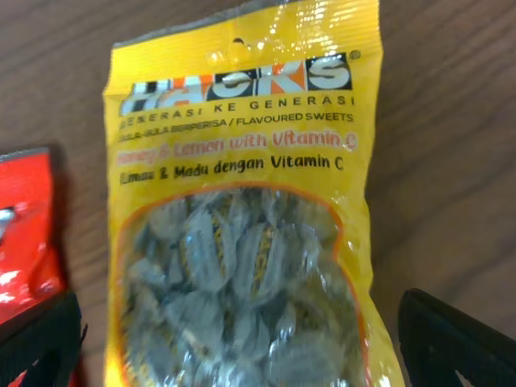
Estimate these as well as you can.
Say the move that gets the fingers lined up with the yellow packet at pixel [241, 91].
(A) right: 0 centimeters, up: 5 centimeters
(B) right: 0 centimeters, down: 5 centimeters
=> A
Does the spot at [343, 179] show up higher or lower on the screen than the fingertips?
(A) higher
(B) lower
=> A
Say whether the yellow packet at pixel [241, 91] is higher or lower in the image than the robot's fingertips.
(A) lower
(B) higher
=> B
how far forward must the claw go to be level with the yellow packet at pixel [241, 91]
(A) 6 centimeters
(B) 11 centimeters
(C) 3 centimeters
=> A
